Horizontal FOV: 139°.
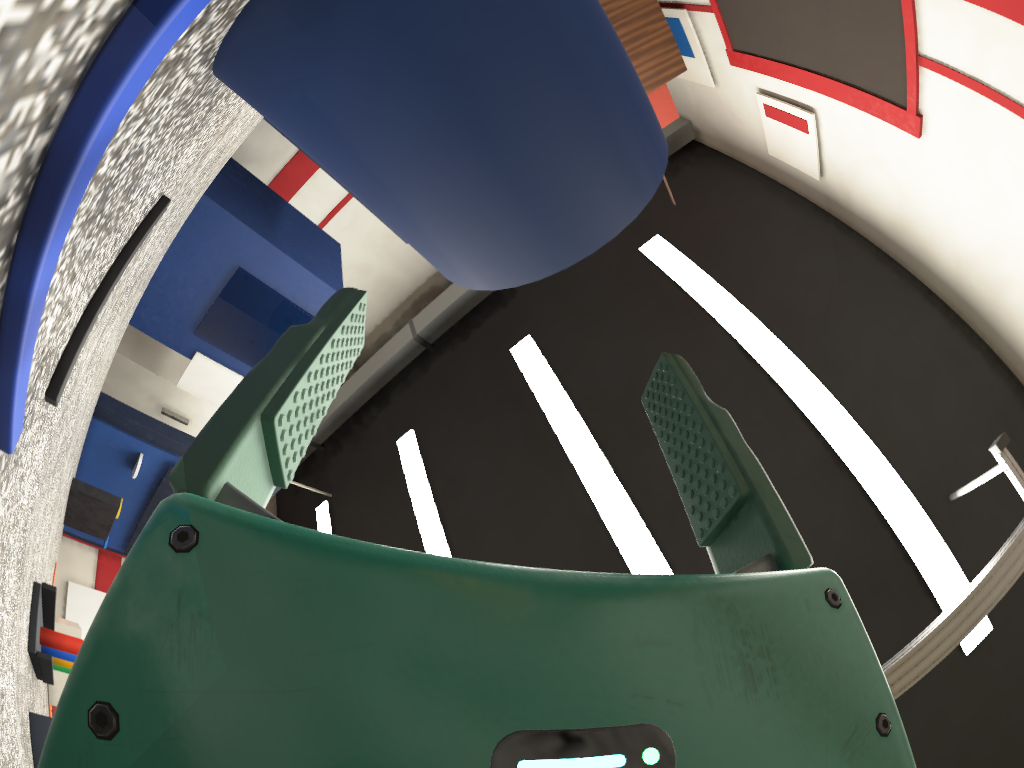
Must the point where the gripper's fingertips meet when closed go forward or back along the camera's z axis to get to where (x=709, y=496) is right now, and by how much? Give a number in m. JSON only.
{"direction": "back", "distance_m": 0.044}

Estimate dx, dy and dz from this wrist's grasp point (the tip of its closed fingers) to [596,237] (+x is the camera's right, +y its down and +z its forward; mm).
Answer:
(37, -53, 33)

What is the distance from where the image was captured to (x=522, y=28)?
10.6 centimetres

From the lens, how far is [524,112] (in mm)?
128

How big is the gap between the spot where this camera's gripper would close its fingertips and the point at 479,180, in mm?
66

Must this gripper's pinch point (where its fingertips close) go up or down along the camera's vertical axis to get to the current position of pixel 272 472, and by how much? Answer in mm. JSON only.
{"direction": "down", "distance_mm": 32}

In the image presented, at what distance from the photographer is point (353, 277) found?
3.415m

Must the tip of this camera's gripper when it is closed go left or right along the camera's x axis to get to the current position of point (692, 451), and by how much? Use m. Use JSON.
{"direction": "right", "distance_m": 0.052}

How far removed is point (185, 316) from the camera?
161.9 cm

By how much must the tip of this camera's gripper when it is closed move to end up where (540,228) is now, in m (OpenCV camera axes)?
(0.011, -0.053, 0.024)

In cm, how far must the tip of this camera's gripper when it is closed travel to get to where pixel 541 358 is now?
275.3

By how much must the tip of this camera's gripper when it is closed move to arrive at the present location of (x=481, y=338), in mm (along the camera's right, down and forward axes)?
(-244, -351, 3210)

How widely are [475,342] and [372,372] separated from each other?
39.38 inches

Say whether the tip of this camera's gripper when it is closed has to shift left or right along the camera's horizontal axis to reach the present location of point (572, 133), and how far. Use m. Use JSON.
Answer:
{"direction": "right", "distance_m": 0.022}

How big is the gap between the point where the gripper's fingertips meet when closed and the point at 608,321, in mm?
2710

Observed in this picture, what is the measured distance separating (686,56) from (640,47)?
0.844 meters

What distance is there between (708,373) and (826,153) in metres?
1.566

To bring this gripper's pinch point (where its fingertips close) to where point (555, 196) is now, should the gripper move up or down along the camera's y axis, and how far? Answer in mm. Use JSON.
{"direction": "up", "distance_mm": 63}

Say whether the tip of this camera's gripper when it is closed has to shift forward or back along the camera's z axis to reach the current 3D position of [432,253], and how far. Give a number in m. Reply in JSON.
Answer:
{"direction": "forward", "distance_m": 0.053}

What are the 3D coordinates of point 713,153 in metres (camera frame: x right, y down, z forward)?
(1.665, -1.905, 2.858)
